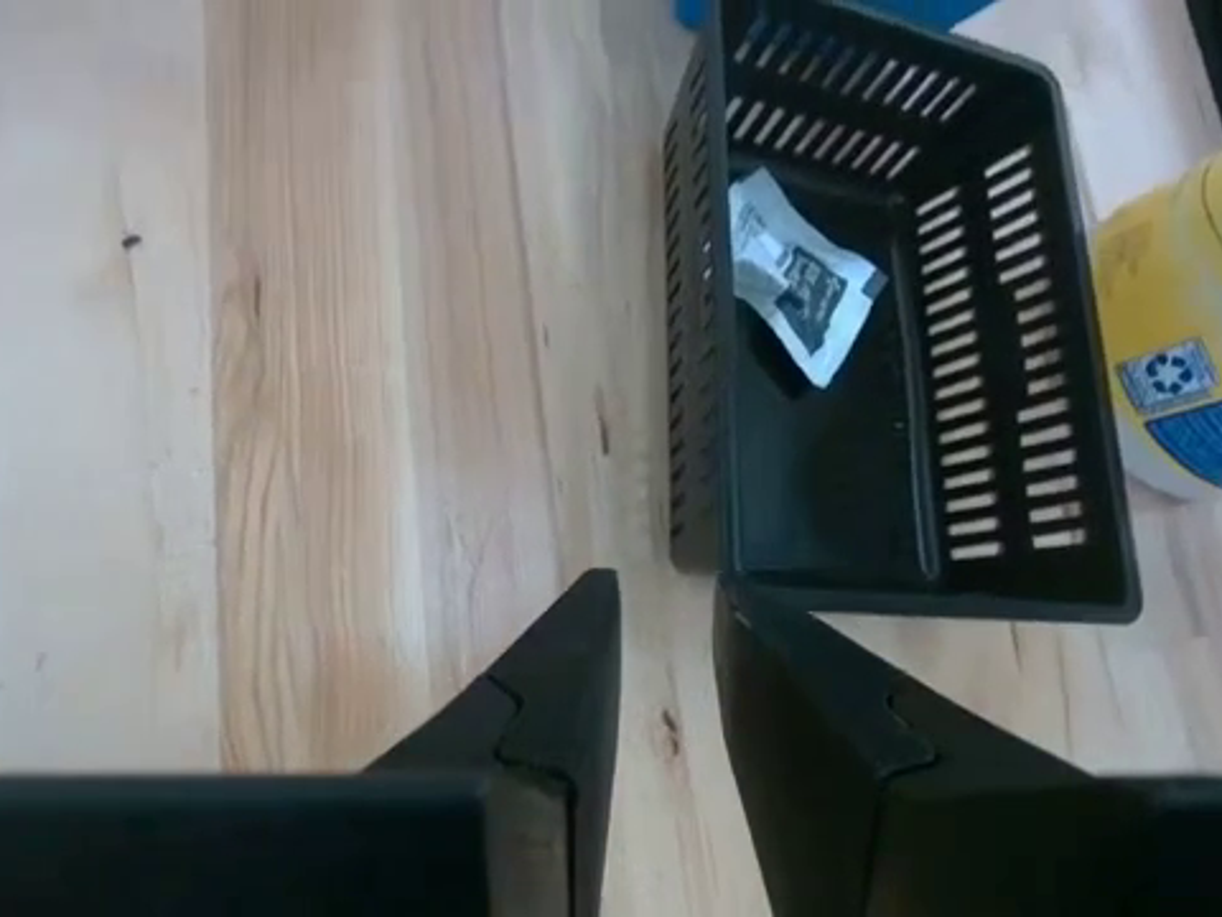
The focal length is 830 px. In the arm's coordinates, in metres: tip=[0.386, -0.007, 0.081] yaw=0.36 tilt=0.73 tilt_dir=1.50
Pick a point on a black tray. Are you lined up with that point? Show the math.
Black tray: pixel (892, 332)
Spot straight below the gripper: (496, 648)
Gap right in the image ≈ 0.121 m
Gap up in the image ≈ 0.099 m
Image right, in the arm's axes = (cos(yaw), sin(yaw)) = (cos(0.36), sin(0.36)) = (0.936, 0.352)
Image up, in the arm's axes = (-sin(yaw), cos(yaw)) = (-0.352, 0.936)
Move = gap right · image right + gap up · image up = 0.121 · (0.936, 0.352) + 0.099 · (-0.352, 0.936) = (0.078, 0.135) m
Goal = tip + move = (0.386, -0.007) + (0.078, 0.135) = (0.464, 0.128) m
Distance to move = √(0.078² + 0.135²) = 0.156 m
Lined up (within 0.02 m)? 0.156 ≥ 0.02, so no
